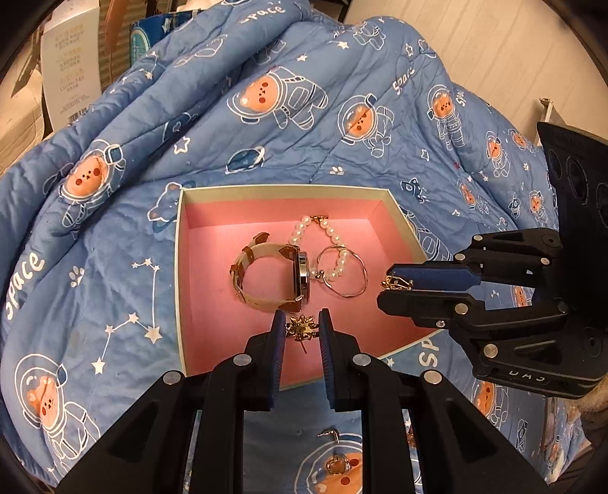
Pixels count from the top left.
Compared to the gold flower earring near column 301, row 329, how much farther from the lens is the watch near column 272, row 272? Say it as you would aloud. -> sixty-eight millimetres
Compared to the point at column 252, row 439, how much farther from the lens is the quilt near column 114, row 236? Say it as you would aloud. -> forty-one millimetres
Compared to the point at column 190, row 336, how much farther from the lens is the pink-lined box near column 213, row 243? Say it as you would aloud. -> sixty-two millimetres
What depth does the camera see the point at column 223, row 240 at? Say it as you would aloud. -> two hundred millimetres
